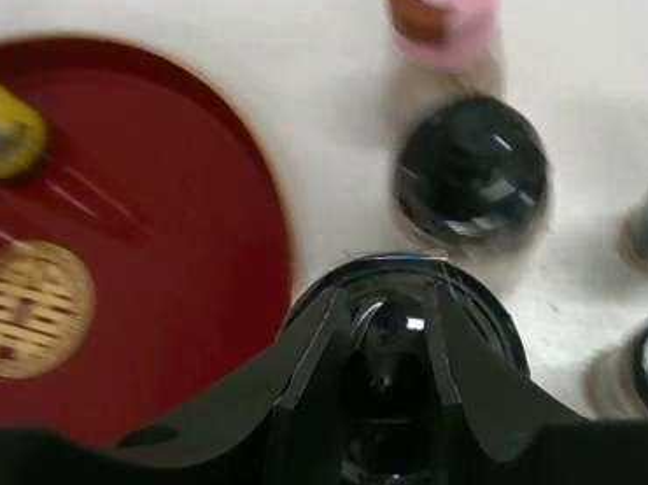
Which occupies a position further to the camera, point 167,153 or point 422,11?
point 167,153

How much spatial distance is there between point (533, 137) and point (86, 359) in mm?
249

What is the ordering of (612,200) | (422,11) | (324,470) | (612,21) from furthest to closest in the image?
1. (612,21)
2. (612,200)
3. (422,11)
4. (324,470)

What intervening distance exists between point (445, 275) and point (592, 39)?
26.2cm

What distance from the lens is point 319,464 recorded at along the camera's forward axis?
3.48 inches

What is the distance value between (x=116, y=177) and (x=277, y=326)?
12.6 centimetres

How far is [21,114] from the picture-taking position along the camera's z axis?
14.71 inches

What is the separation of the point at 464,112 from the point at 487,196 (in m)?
0.034

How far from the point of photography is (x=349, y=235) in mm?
359

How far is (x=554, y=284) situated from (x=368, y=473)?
20.9 centimetres

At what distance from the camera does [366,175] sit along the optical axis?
36.6cm

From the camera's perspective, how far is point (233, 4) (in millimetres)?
413

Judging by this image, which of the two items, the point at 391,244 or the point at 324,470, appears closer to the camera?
the point at 324,470

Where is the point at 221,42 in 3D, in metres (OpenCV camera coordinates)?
(-0.059, -0.117, 0.407)

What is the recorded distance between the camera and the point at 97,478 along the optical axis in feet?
0.126

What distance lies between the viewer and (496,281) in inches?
13.26

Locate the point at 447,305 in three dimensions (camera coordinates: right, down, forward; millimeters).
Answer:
(23, 12, 128)

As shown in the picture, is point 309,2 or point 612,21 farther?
point 309,2

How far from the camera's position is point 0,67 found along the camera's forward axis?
1.354ft

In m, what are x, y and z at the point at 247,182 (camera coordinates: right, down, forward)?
(-0.039, -0.032, 0.372)

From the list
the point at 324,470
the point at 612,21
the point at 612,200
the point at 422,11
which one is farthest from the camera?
the point at 612,21

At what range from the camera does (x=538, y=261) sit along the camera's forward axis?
13.21 inches

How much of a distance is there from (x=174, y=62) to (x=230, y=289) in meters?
0.126
